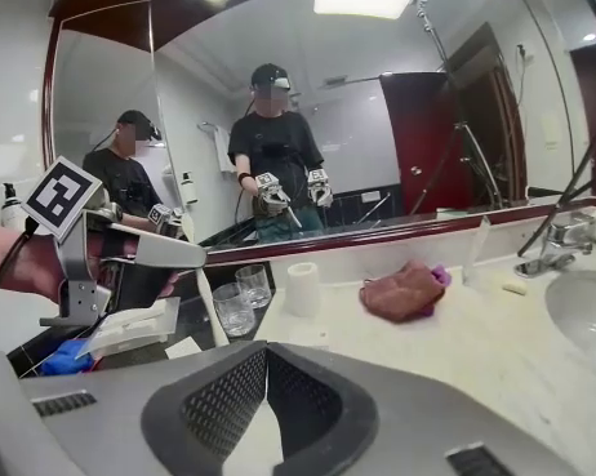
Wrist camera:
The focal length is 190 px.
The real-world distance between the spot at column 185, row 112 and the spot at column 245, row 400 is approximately 1399mm.
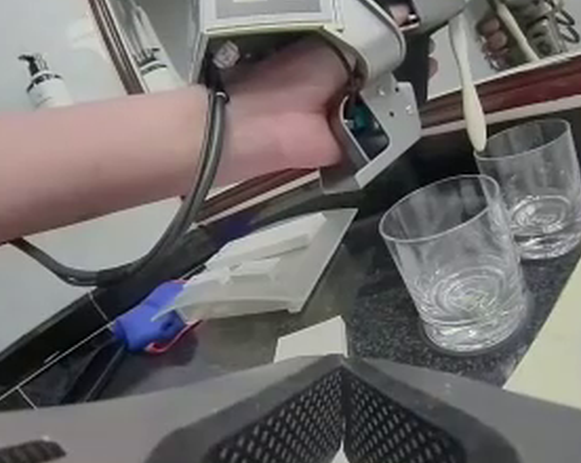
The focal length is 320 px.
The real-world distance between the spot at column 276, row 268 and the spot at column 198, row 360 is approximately 138mm.
